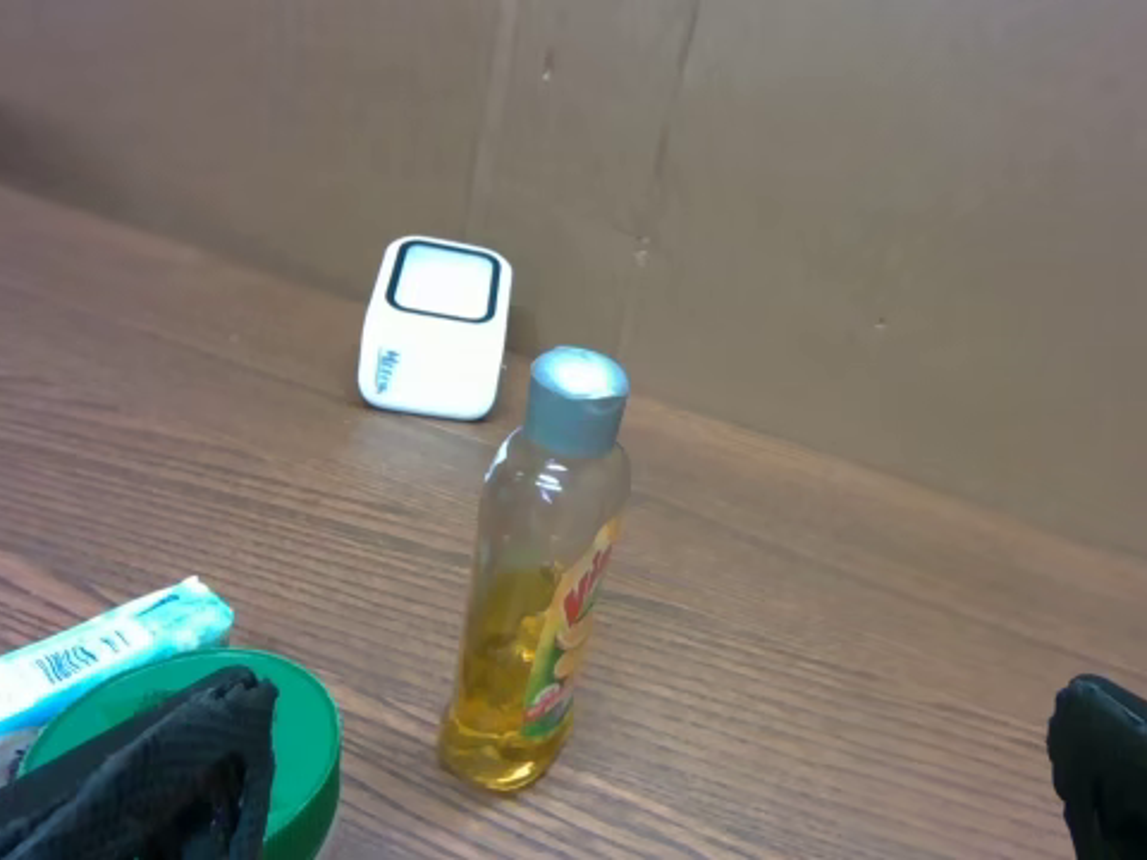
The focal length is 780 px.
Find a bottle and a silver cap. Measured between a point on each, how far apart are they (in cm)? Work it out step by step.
Bottle: pixel (557, 476), depth ≈ 23.9 cm
Silver cap: pixel (579, 383), depth ≈ 23.4 cm
Offset in the image plane ≈ 2.9 cm
Depth offset = 23.9 - 23.4 = 0.5 cm
Distance = sqrt(offset in the image plane^2 + depth offset^2) = sqrt(2.9^2 + 0.5^2) = 2.9 cm
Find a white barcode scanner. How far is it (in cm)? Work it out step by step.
Location: (436, 318)
Edge pixels: (366, 317), (504, 337)
Span in the image = sqrt((504 - 366)^2 + (337 - 317)^2) = 139 px
Actual span ≈ 8.7 cm
Depth = focal length * actual span / span in the image = 780 * 8.7 / 139 = 48.8 cm
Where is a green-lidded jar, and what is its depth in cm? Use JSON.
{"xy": [309, 727], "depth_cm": 19.5}
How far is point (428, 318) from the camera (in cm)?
50.9
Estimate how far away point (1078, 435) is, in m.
0.590
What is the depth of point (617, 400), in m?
0.238
